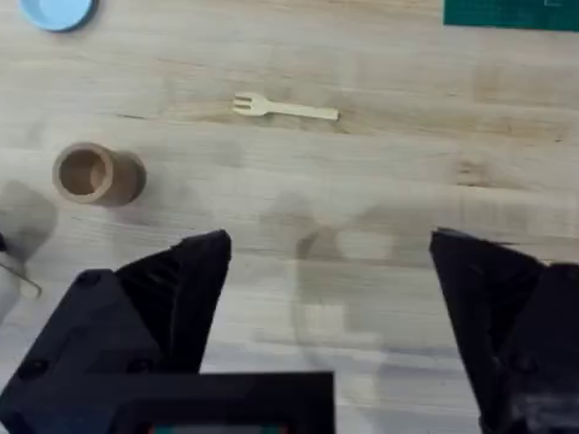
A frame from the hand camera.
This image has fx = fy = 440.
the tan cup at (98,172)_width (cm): 5.4
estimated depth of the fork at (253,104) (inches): 18.5
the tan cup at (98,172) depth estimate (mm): 444
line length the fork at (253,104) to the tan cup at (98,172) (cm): 17.2
